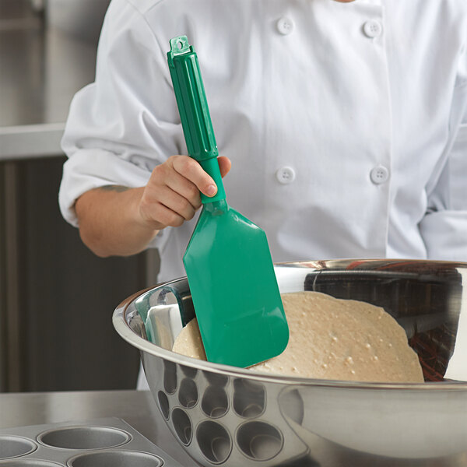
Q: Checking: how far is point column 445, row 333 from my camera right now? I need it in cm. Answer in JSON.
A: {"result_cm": 113.8}
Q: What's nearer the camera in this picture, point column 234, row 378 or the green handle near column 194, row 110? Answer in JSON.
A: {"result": "point column 234, row 378"}
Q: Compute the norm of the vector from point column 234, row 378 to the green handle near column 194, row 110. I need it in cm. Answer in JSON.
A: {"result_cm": 29.7}
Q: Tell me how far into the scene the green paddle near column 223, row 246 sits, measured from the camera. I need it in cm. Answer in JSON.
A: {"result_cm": 108.1}
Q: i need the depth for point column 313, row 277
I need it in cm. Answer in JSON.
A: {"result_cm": 115.2}
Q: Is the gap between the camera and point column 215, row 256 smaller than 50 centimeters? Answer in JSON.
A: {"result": false}
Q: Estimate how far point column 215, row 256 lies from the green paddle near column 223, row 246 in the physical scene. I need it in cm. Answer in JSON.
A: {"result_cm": 1.4}
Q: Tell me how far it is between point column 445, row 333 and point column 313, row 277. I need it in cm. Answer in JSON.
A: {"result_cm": 15.5}
